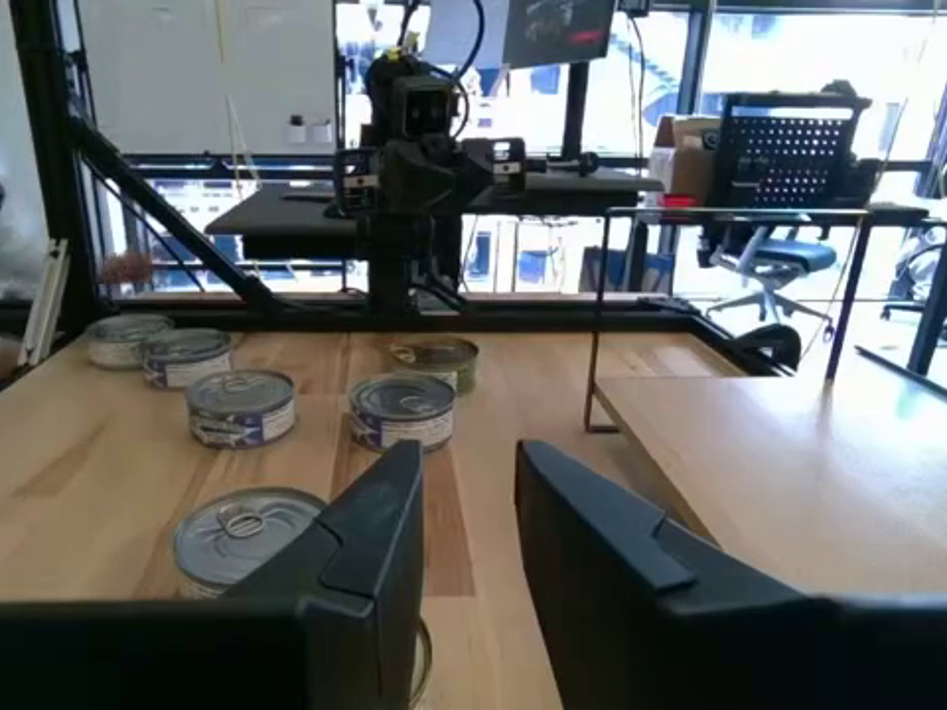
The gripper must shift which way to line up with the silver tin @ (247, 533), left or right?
Easy: left.
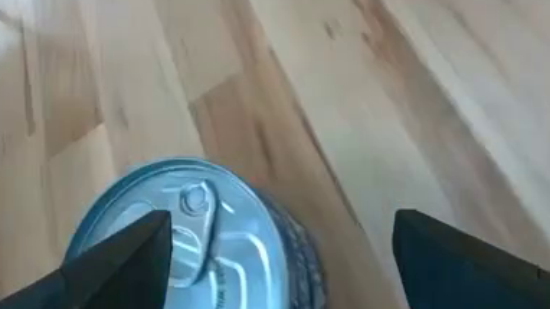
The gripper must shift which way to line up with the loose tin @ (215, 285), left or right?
Easy: left.
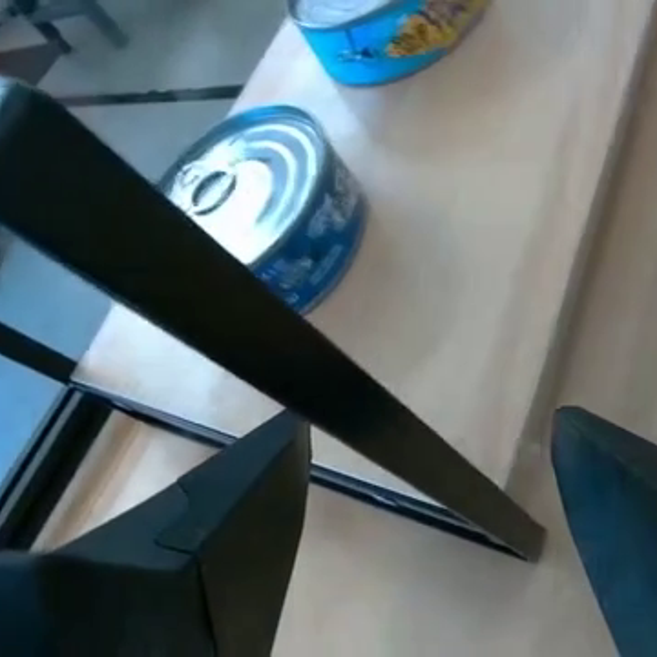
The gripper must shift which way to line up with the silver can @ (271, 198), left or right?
Easy: left.
